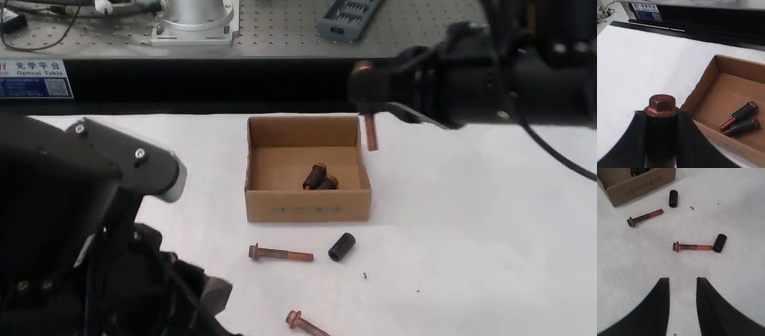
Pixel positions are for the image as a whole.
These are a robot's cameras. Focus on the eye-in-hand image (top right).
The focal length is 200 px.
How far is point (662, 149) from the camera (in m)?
0.105
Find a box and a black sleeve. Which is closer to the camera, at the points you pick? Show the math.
Box: at (704, 101), depth ~ 40.0 cm
Black sleeve: at (660, 140), depth ~ 10.3 cm
Depths: 10.3 < 40.0
Closer to the camera: black sleeve
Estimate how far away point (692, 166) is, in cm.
6.7
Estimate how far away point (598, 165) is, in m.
0.067
